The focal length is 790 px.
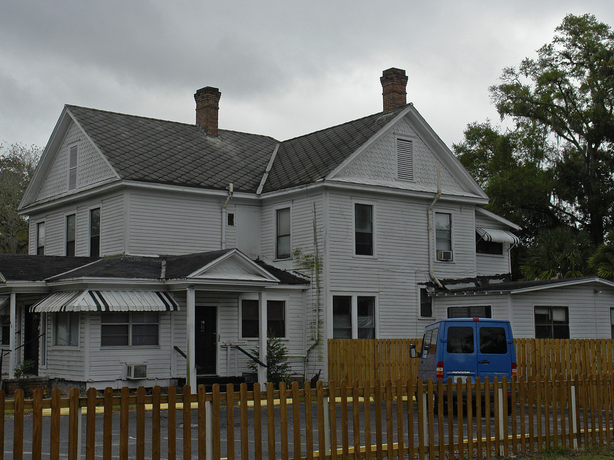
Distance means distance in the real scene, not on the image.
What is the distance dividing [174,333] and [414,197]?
902 cm

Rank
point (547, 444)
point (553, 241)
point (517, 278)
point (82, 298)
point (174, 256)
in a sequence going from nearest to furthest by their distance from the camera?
point (547, 444) < point (82, 298) < point (174, 256) < point (553, 241) < point (517, 278)

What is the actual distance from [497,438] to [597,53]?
35.5m

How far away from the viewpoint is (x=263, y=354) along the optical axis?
21.5 m

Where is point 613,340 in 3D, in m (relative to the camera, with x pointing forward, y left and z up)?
(17.69, -6.76, -2.43)

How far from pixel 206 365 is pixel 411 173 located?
29.7ft

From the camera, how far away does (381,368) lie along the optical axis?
2088 centimetres

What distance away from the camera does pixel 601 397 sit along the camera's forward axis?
39.4ft

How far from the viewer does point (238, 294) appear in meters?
22.6

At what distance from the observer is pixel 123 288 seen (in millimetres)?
20311

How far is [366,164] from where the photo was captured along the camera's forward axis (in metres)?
24.6

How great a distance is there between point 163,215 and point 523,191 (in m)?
24.8

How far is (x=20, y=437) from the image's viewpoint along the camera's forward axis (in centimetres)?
746

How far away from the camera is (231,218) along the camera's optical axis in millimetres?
25226

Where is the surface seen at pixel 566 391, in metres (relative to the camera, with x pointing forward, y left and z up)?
(11.72, -3.80, -2.37)

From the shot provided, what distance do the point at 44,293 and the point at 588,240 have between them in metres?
22.9

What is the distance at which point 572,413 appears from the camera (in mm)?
11663

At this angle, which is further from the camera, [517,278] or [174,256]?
[517,278]

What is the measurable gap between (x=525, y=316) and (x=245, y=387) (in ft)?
53.3

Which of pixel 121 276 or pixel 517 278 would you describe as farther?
pixel 517 278

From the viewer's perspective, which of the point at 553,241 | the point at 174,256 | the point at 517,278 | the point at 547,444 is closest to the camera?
the point at 547,444

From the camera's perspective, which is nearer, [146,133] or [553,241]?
[146,133]

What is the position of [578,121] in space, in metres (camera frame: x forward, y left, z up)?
(42.67, -14.45, 5.78)
